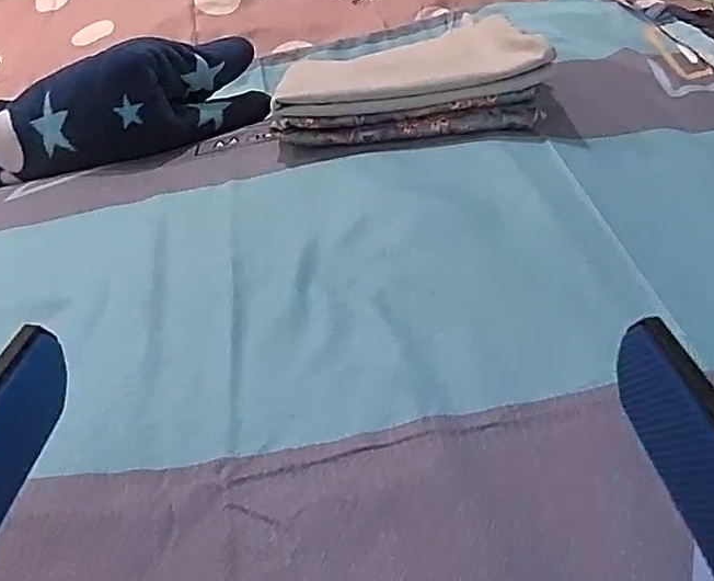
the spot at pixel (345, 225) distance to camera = 43.6 cm
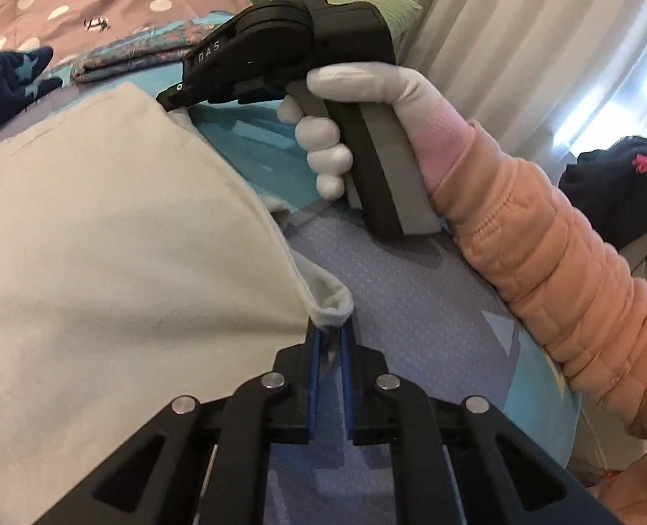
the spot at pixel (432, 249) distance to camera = 18.8 cm
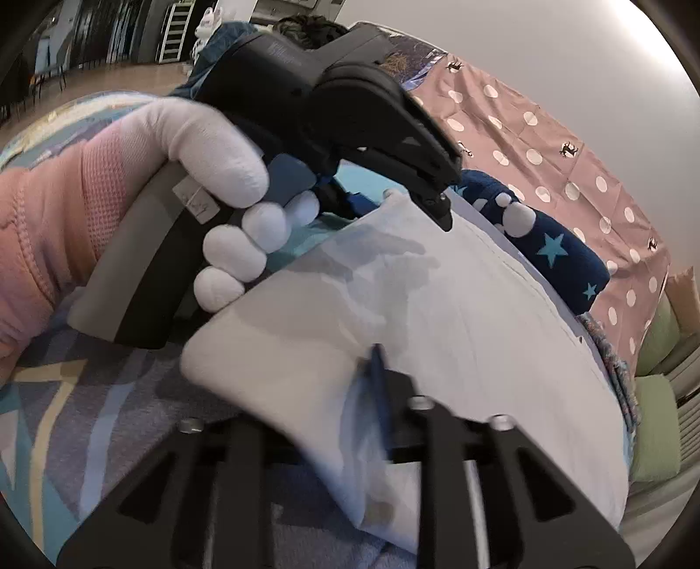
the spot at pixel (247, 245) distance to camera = 9.9 cm
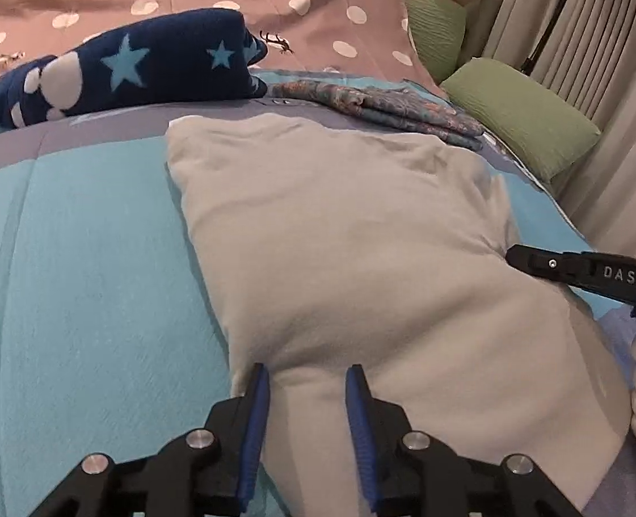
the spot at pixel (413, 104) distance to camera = 37.1 cm
